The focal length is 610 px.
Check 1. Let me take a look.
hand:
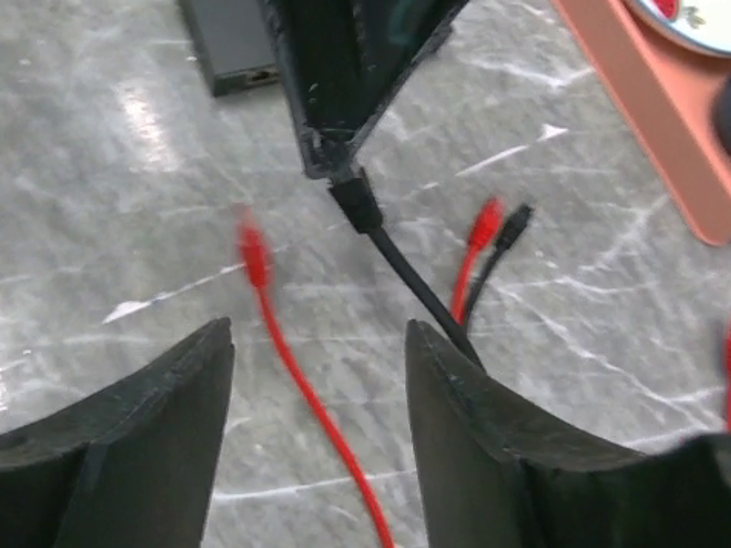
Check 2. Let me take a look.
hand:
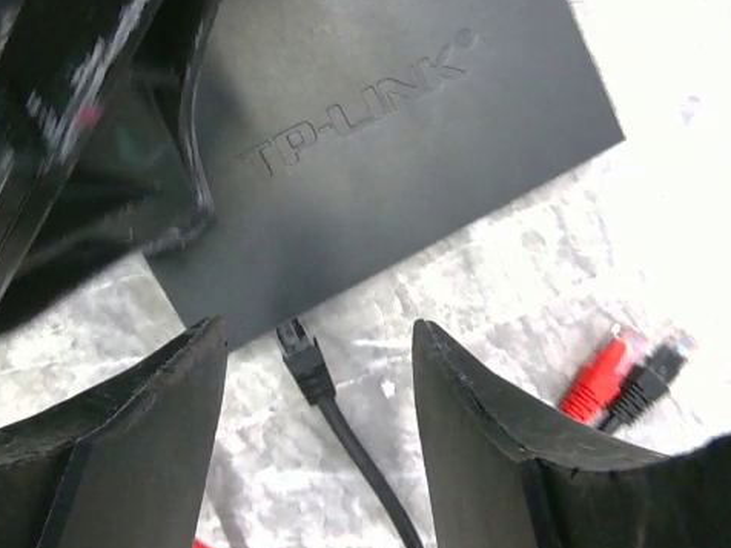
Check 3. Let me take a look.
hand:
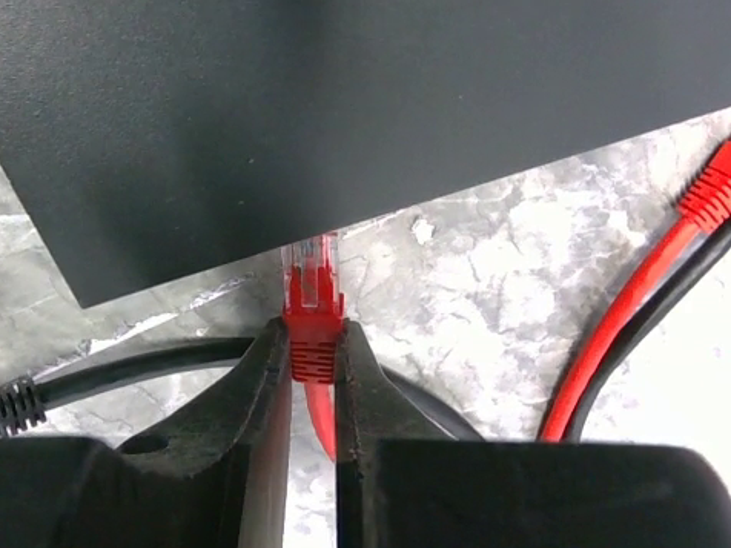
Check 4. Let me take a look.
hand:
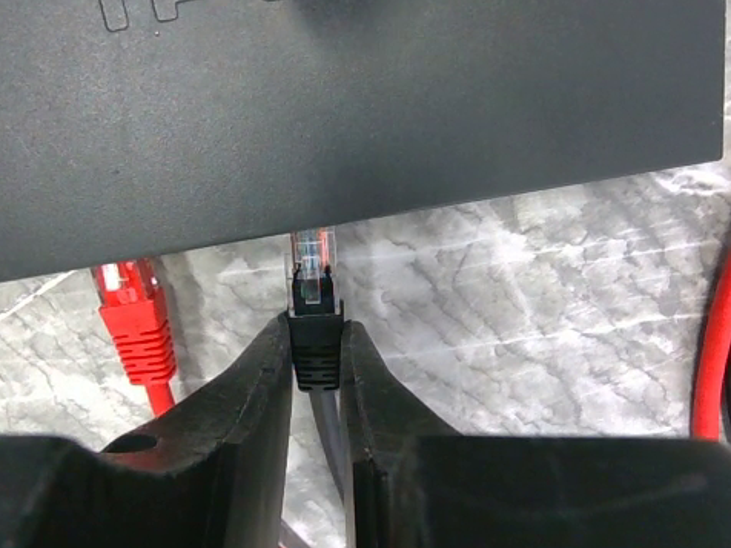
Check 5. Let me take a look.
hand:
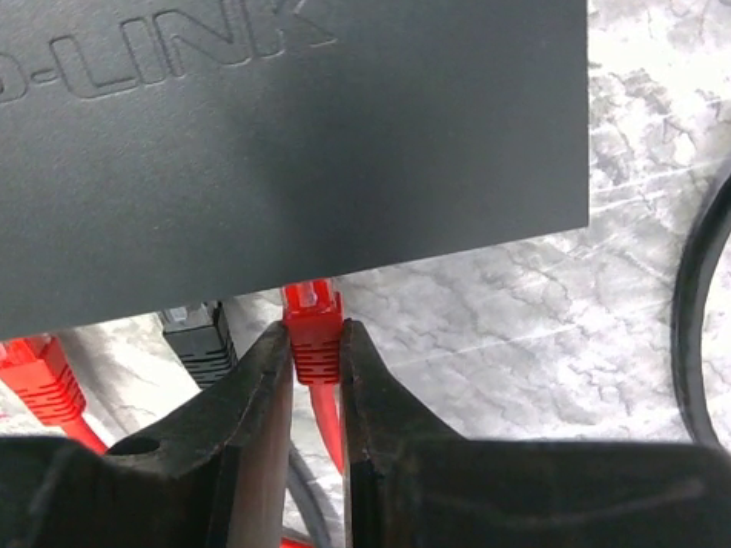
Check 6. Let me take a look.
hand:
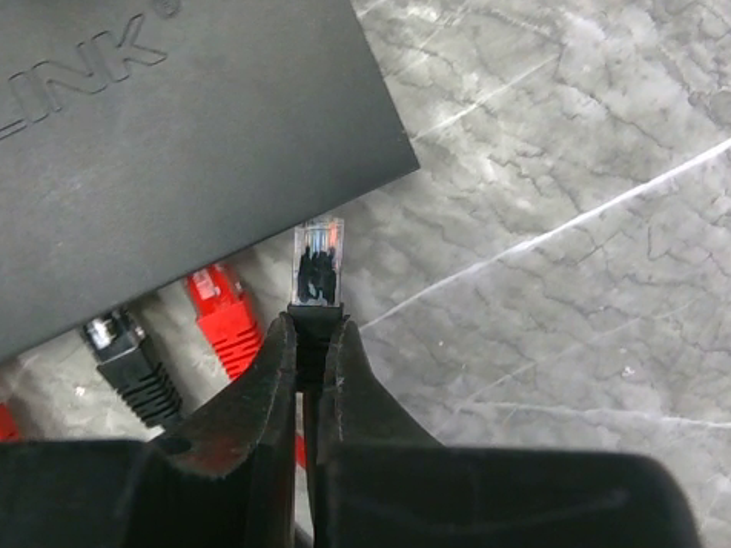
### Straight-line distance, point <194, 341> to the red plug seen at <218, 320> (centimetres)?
The estimated distance from the red plug seen at <218, 320> to point <194, 341> is 2.1 cm.

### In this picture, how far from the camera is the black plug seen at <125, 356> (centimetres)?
From the lens, the black plug seen at <125, 356> is about 14.9 cm away.

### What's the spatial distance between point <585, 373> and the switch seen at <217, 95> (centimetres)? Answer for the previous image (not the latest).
The vector from point <585, 373> to the switch seen at <217, 95> has a length of 12.7 cm.

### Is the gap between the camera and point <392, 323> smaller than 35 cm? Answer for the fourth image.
Yep

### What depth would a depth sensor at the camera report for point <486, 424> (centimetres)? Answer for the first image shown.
Point <486, 424> is at a depth of 8.5 cm.

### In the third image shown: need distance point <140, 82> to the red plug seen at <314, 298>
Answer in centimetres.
The Euclidean distance from point <140, 82> to the red plug seen at <314, 298> measures 6.4 cm.

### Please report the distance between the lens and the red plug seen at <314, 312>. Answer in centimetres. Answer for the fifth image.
The red plug seen at <314, 312> lies at roughly 13.6 cm from the camera.

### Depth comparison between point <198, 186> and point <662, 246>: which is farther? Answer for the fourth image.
Of the pair point <198, 186> and point <662, 246>, the one farther out is point <662, 246>.

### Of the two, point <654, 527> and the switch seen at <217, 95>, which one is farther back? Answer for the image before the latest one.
Given point <654, 527> and the switch seen at <217, 95>, the farther one from the lens is the switch seen at <217, 95>.

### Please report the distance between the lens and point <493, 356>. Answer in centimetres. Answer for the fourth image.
From the lens, point <493, 356> is about 16.3 cm away.

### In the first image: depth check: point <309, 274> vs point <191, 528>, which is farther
Between point <309, 274> and point <191, 528>, the greater distance from the camera belongs to point <309, 274>.

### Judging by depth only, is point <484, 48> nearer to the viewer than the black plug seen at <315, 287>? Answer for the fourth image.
Yep

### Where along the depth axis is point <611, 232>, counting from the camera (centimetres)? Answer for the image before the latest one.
The image puts point <611, 232> at a depth of 14.8 cm.

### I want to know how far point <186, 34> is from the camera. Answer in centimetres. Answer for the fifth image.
The camera sees point <186, 34> at a depth of 9.4 cm.

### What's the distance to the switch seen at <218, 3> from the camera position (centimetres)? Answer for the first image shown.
The image puts the switch seen at <218, 3> at a depth of 33.4 cm.

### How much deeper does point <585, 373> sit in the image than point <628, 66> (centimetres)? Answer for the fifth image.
Compared with point <628, 66>, point <585, 373> is farther from the lens by 4.6 cm.

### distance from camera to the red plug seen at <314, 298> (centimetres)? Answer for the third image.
The camera depth at the red plug seen at <314, 298> is 14.0 cm.

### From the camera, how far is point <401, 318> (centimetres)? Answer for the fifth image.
The distance between the lens and point <401, 318> is 15.8 cm.

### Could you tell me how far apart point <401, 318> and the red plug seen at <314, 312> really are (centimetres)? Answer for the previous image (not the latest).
The vector from point <401, 318> to the red plug seen at <314, 312> has a length of 3.0 cm.

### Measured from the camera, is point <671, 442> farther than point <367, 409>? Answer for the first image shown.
Yep

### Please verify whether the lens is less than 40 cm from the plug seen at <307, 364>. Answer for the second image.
Yep

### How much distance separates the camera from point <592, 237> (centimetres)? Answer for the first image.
The camera sees point <592, 237> at a depth of 41.4 cm.

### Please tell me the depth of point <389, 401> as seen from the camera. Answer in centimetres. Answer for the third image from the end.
Relative to the camera, point <389, 401> sits at a depth of 9.3 cm.

